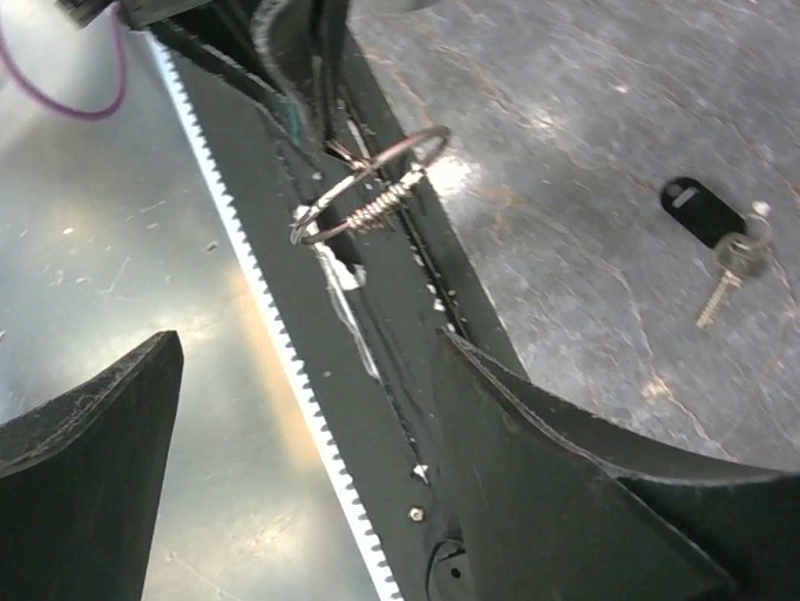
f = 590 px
Relative to the jaws, the side-to-side position of the small silvery key at column 725, row 282 is 9 inches to the right.
